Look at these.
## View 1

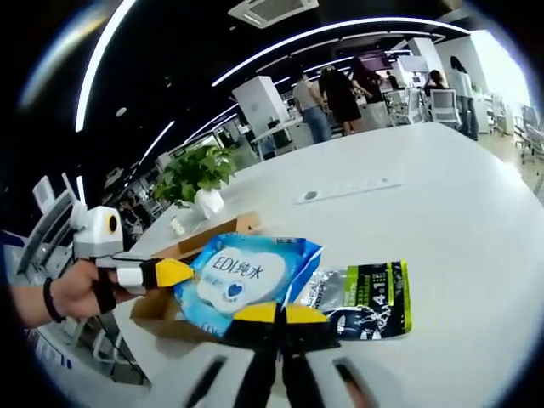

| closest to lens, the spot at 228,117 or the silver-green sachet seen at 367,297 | the silver-green sachet seen at 367,297 |
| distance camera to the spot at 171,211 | 1403 millimetres |
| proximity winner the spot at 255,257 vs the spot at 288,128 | the spot at 255,257 |
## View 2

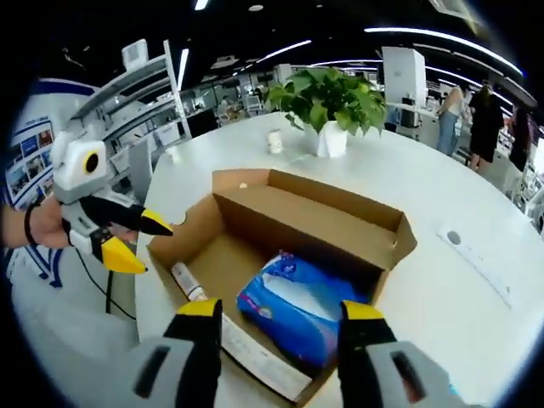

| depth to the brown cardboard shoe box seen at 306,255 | 219 millimetres |
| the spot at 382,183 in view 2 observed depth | 409 millimetres |
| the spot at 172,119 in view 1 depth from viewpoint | 4119 millimetres |
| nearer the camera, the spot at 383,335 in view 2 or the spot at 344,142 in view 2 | the spot at 383,335 in view 2 |
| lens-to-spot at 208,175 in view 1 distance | 643 millimetres |
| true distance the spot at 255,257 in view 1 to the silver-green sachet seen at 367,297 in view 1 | 165 millimetres |
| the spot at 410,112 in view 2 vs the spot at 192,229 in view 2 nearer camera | the spot at 192,229 in view 2 |
